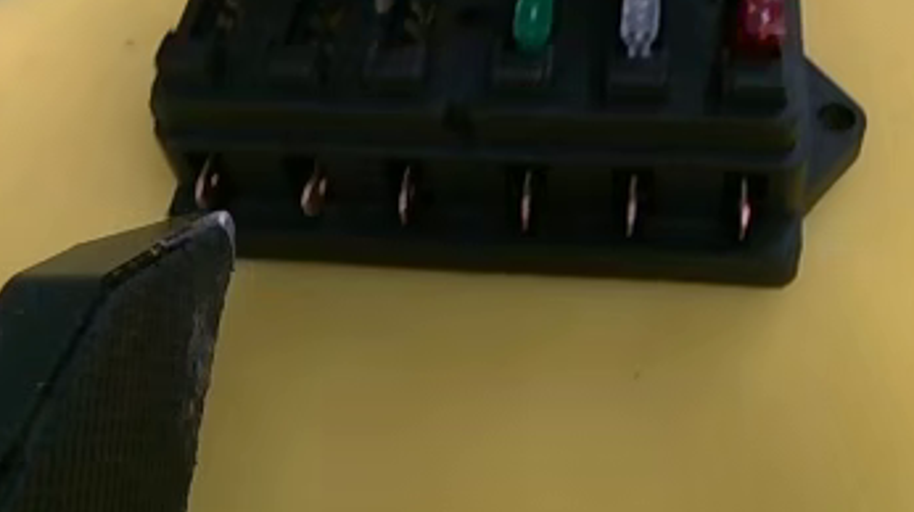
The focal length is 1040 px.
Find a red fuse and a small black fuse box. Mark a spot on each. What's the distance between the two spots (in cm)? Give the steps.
Red fuse: pixel (762, 22), depth ≈ 13.5 cm
Small black fuse box: pixel (585, 106), depth ≈ 13.7 cm
Offset in the image plane ≈ 2.5 cm
Depth offset = 13.7 - 13.5 = 0.2 cm
Straight-line distance = √(offset in the image plane² + depth offset²) = √(2.5² + 0.2²) = 2.5 cm
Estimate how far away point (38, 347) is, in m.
0.068
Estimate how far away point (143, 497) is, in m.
0.076
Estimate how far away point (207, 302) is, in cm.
9.5
